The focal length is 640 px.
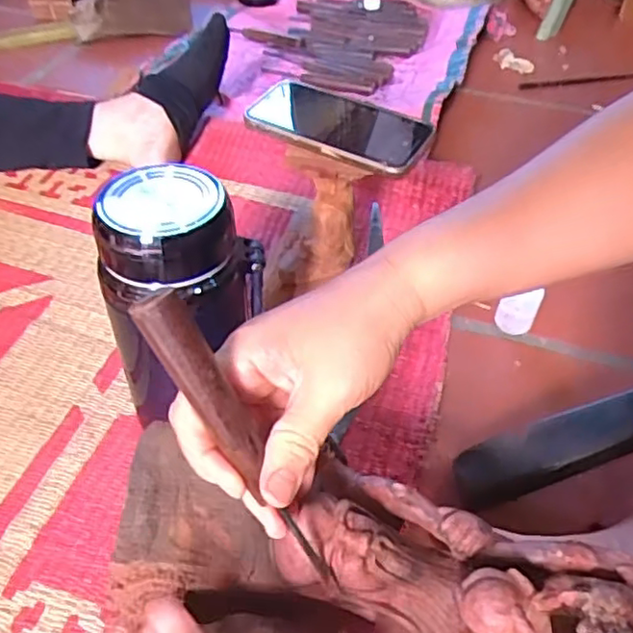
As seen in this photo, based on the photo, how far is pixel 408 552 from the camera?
32.6 cm

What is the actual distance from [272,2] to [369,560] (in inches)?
42.86

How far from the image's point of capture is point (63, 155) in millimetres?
751

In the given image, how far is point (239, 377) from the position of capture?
10.88 inches

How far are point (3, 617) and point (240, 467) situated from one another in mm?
261

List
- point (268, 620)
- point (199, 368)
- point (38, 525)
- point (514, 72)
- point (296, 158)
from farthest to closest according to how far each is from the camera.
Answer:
1. point (514, 72)
2. point (296, 158)
3. point (38, 525)
4. point (268, 620)
5. point (199, 368)

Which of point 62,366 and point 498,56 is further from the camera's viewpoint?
point 498,56

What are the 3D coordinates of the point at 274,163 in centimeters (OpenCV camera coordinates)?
(-5.1, -18.6, 77.9)

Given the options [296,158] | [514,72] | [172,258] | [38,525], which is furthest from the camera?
[514,72]

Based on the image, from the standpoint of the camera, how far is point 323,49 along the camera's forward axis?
1006 millimetres

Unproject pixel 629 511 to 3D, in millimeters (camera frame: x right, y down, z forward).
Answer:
(236, 147, 485)

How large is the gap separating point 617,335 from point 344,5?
0.774m

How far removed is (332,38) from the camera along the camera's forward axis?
1032 mm

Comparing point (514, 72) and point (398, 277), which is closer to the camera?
point (398, 277)

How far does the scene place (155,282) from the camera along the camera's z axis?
0.392 metres

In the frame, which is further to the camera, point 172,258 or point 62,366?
point 62,366

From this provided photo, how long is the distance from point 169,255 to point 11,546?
0.241m

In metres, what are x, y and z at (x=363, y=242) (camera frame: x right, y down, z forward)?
(0.050, -0.079, 0.694)

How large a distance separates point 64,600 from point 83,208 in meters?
0.425

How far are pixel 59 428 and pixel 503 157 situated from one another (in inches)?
28.12

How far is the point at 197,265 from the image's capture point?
402 millimetres

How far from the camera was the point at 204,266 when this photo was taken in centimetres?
40.4

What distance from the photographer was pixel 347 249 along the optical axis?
606mm
